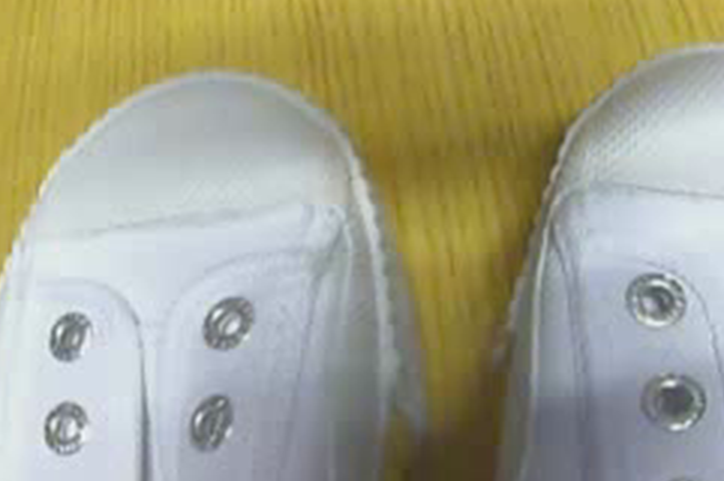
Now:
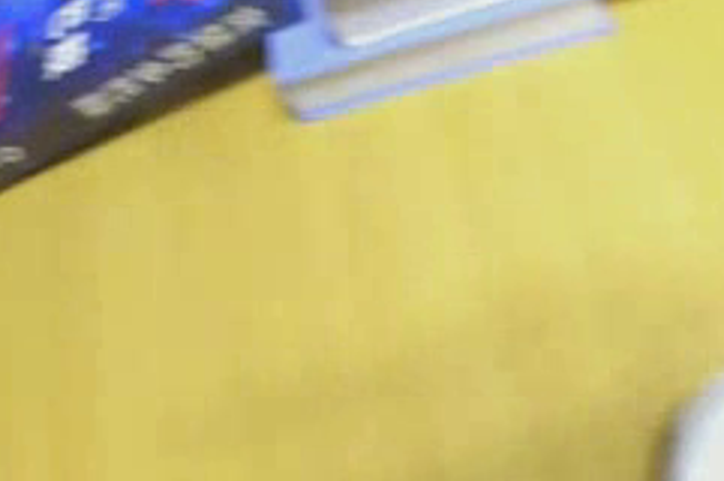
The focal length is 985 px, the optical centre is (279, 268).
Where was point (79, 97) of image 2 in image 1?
out of view
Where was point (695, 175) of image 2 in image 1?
out of view
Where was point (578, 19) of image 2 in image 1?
out of view
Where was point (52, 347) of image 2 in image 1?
out of view
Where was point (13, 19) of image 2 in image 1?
out of view
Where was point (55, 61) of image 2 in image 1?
out of view
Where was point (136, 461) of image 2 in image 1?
out of view
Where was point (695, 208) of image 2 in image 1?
out of view
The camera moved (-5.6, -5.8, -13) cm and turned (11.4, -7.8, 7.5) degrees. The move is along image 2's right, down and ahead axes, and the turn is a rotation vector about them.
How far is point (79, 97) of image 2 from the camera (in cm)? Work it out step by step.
Match in image 1: out of view, so can't triangulate
Depth by eye ≈ 50.9 cm
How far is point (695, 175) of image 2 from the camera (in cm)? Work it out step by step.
Match in image 1: out of view, so can't triangulate
Depth by eye ≈ 37.0 cm
